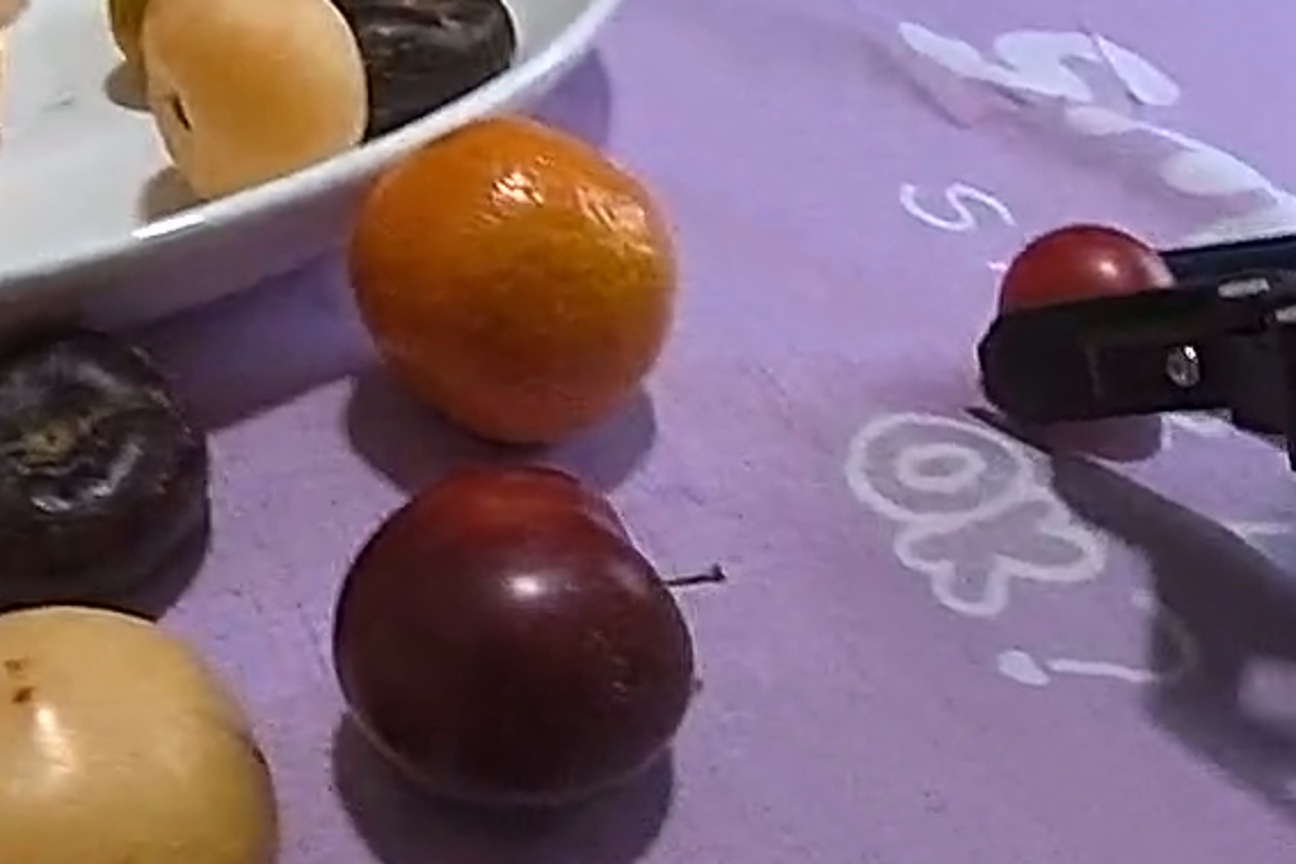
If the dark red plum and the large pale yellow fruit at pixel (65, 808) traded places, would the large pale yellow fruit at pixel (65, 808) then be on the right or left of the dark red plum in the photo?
right

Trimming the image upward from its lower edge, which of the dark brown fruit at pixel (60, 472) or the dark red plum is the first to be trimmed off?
the dark red plum

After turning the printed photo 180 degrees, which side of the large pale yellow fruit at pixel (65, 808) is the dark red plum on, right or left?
left

